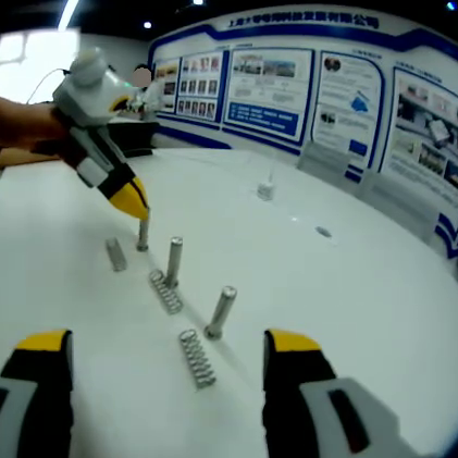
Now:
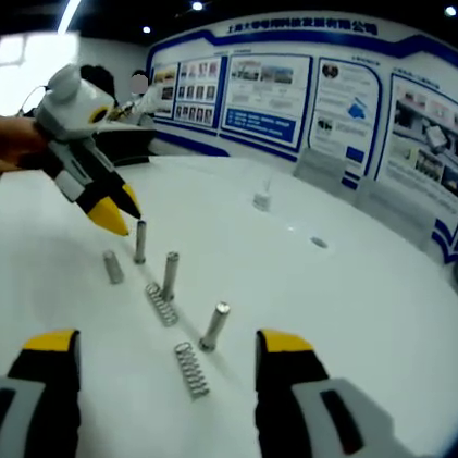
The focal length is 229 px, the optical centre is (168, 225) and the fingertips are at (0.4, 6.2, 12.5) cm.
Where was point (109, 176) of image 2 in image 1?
[122, 166]
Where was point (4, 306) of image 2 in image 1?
[6, 297]
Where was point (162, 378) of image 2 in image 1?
[166, 368]
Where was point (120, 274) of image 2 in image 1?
[123, 262]
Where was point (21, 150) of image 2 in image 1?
[36, 137]
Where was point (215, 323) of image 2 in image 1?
[221, 309]
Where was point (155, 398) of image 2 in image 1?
[158, 388]
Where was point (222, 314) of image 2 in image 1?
[228, 299]
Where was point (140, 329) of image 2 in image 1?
[144, 317]
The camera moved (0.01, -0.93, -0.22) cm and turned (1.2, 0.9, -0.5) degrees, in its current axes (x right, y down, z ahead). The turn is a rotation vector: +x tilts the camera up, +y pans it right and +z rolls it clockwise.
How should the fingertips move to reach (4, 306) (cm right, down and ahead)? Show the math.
In image 1: (6, 297)
Lens distortion: too large to triangulate
Depth ≈ 19.1 cm
Right of the camera ≈ -17.8 cm
Down from the camera ≈ 8.8 cm
Offset = (right, down, depth) - fingertips = (-17.8, 8.8, 19.1) - (0.4, 6.2, 12.5) = (-18.2, 2.6, 6.6) cm
Would the fingertips close on that exact spot? no
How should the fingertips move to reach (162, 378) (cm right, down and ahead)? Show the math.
In image 1: (166, 368)
Lens distortion: too large to triangulate
Depth ≈ 16.0 cm
Right of the camera ≈ -0.5 cm
Down from the camera ≈ 12.7 cm
Offset = (right, down, depth) - fingertips = (-0.5, 12.7, 16.0) - (0.4, 6.2, 12.5) = (-0.9, 6.5, 3.5) cm
Would the fingertips close on that exact spot? no
